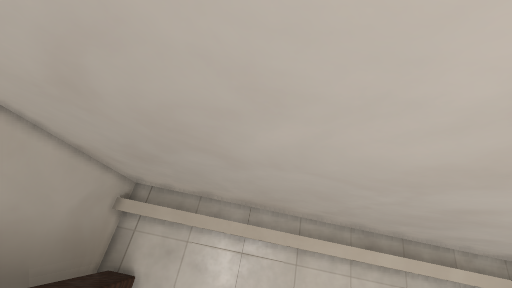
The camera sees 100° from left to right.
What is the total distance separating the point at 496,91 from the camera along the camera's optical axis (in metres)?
0.234

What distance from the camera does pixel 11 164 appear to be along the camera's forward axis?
61.0 cm

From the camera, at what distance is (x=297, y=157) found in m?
0.496

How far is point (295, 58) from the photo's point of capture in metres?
0.246

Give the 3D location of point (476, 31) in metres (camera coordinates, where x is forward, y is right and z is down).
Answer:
(0.184, 0.189, -0.096)

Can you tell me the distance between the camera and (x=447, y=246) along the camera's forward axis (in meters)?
1.203

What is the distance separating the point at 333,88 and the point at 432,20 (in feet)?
0.367

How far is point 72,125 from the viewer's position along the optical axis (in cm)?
59.4

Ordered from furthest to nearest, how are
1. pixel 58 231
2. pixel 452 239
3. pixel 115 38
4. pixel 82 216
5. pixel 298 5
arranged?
1. pixel 452 239
2. pixel 82 216
3. pixel 58 231
4. pixel 115 38
5. pixel 298 5

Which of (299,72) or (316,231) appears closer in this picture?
(299,72)

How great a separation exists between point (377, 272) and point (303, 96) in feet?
4.277

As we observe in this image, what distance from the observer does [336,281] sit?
1.142 meters

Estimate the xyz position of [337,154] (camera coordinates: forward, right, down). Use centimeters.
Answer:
(44.3, 16.8, 2.2)

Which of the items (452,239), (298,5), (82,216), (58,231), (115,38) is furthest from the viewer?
(452,239)

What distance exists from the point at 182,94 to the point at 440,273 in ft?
4.828

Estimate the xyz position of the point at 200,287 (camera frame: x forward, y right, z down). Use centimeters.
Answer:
(109.0, -28.1, 72.6)

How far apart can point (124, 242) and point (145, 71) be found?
1175 millimetres

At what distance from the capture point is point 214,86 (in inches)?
12.61

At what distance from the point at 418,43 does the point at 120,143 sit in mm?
732

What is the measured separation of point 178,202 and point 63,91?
942 millimetres

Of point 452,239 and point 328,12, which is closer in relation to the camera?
point 328,12

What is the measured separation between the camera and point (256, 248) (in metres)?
1.181
